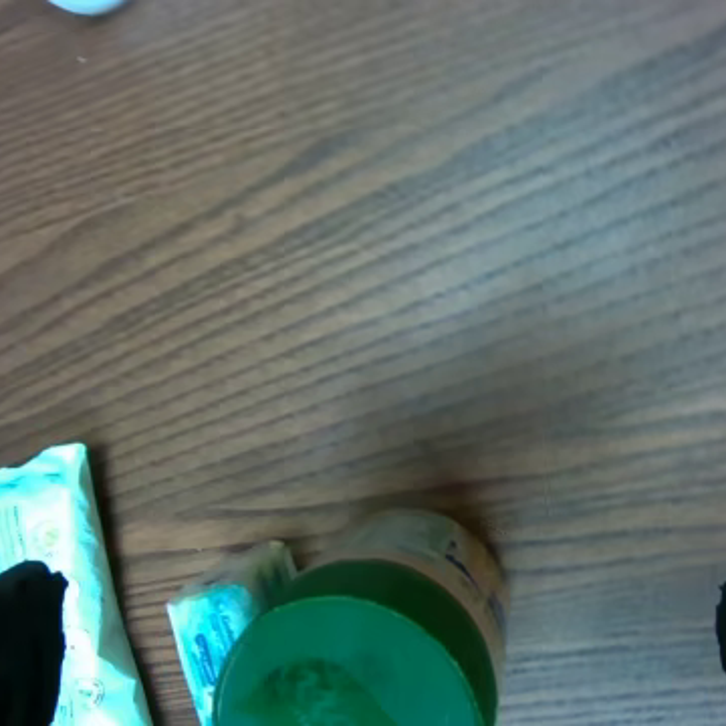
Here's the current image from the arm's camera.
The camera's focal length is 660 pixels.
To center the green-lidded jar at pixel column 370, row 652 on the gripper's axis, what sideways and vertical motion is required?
It's 0.8cm to the left and 4.8cm down in the gripper's frame.
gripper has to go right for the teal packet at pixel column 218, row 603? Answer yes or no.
No.
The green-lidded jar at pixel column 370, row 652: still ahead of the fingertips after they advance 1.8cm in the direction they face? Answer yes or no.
Yes.
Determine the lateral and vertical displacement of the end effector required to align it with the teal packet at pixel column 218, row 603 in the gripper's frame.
The sideways and vertical offset from the gripper's axis to the teal packet at pixel column 218, row 603 is 5.5cm to the left and 7.3cm down.
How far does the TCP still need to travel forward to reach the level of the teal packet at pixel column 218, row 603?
I'd say 7.1cm.
